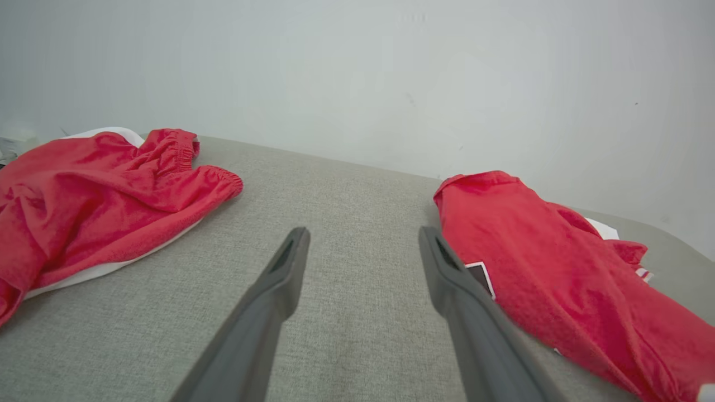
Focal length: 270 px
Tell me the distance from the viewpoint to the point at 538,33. 57.8 cm
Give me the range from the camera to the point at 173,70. 64.3 cm
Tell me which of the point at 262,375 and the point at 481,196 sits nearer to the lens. The point at 262,375
